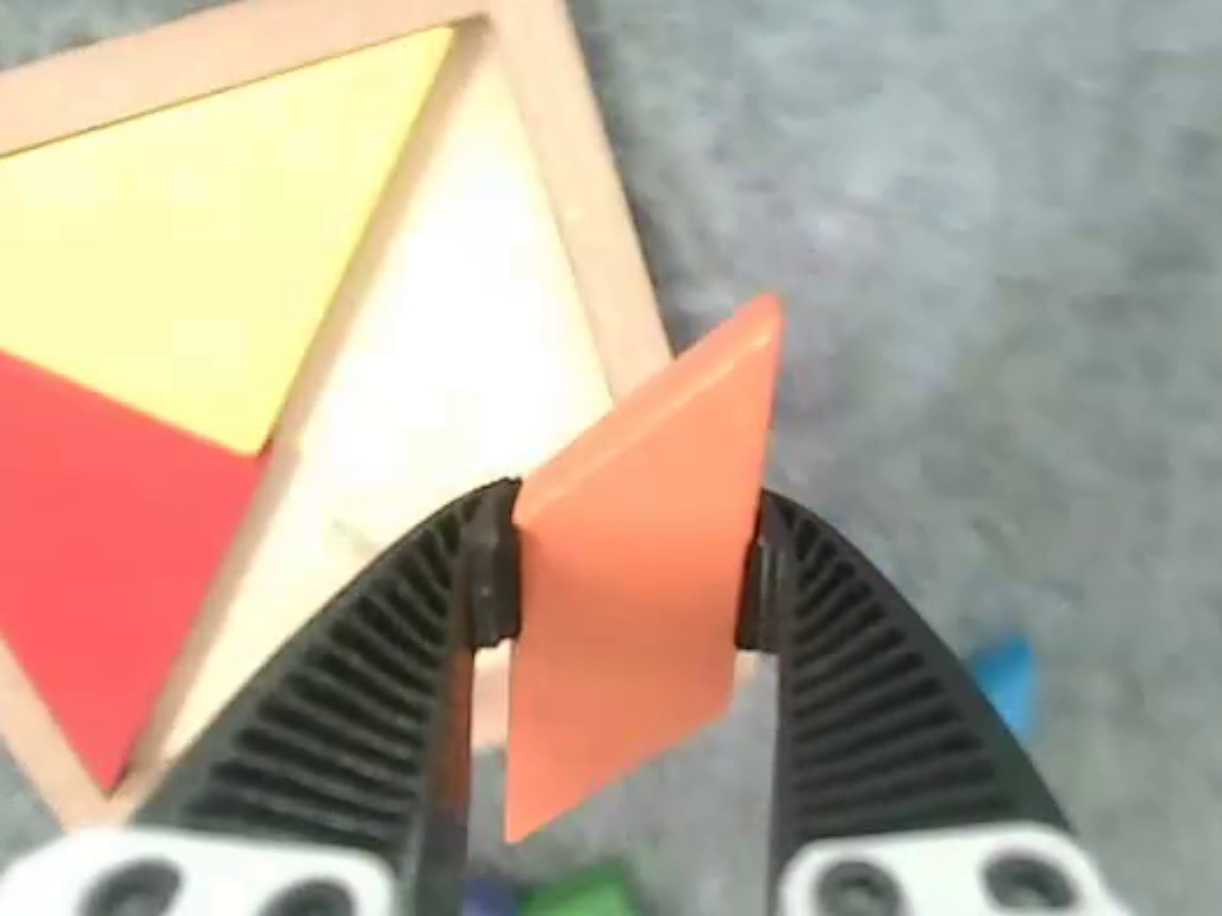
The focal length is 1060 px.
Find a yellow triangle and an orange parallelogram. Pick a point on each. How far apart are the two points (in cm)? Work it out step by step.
Yellow triangle: at (218, 241), depth ≈ 15.3 cm
Orange parallelogram: at (639, 601), depth ≈ 12.6 cm
Difference across the image ≈ 7.6 cm
Depth difference = 15.3 − 12.6 = 2.7 cm
Total distance = √(difference across the image² + depth difference²) = √(7.6² + 2.7²) = 8.1 cm
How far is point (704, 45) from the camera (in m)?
0.16
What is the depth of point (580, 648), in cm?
12.9
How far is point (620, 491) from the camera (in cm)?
12.0
